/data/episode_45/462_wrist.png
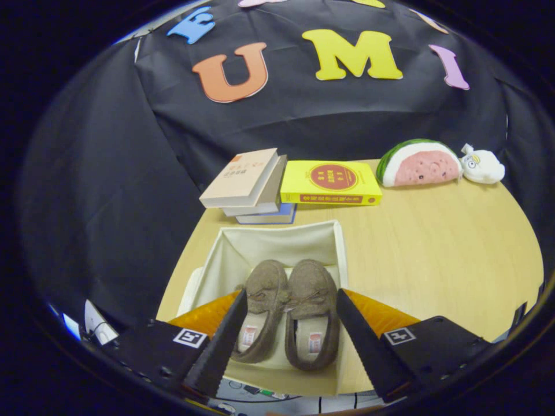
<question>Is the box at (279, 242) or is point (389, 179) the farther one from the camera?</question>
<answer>Looks like point (389, 179).</answer>
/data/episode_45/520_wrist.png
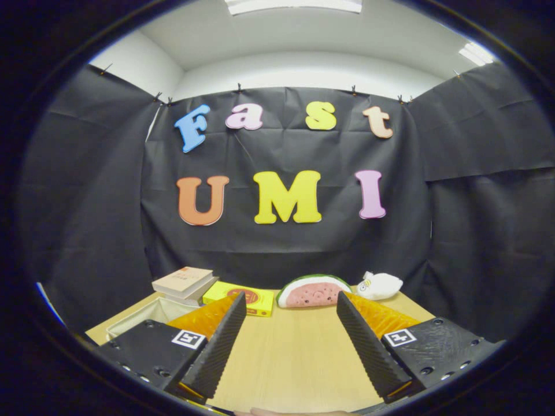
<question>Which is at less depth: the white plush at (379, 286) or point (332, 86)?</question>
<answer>Closer: the white plush at (379, 286)</answer>
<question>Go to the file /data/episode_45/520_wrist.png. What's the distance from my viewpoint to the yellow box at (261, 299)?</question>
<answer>Close to 0.638 m.</answer>
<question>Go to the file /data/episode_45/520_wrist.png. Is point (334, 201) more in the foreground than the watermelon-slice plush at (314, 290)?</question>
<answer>no</answer>
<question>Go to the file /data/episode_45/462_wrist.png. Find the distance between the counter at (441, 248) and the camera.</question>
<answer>The counter at (441, 248) sits about 0.283 m away.</answer>
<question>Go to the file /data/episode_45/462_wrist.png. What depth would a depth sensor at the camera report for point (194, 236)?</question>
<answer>Somewhere near 0.538 m.</answer>
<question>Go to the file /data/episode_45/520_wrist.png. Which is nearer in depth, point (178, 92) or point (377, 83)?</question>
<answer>Point (377, 83) is closer to the camera.</answer>
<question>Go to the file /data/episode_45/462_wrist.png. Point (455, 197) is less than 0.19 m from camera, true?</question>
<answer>no</answer>
